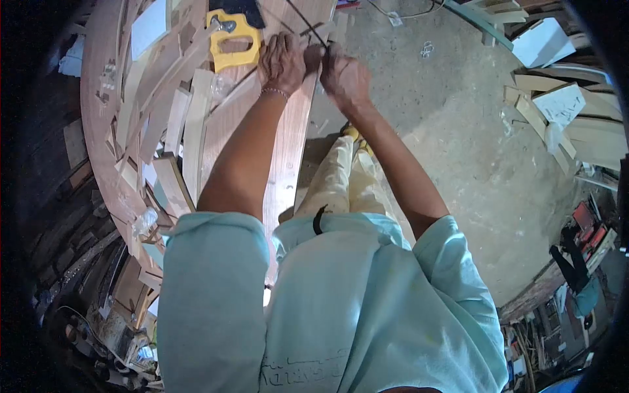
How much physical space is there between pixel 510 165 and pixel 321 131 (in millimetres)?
1392

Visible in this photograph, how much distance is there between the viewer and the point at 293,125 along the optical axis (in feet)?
1.15

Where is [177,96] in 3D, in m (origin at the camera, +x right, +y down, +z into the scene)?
(-0.301, -0.216, 0.282)

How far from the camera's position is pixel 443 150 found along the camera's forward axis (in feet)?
3.44

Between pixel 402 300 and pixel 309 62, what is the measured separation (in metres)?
0.37

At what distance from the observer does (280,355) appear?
119 mm

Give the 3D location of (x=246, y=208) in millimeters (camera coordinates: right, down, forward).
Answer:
(-75, 5, 179)

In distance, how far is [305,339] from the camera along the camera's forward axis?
133 mm

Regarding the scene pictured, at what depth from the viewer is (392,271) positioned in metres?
0.23

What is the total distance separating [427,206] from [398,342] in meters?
0.18

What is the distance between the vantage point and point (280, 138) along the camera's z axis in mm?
370

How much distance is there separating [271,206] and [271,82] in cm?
28.9

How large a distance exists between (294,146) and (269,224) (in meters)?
0.23

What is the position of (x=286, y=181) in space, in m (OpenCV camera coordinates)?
(-0.085, -0.047, 0.428)

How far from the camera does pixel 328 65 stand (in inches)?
9.31

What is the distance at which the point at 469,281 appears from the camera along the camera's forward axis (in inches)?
7.05

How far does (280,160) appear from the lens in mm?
398
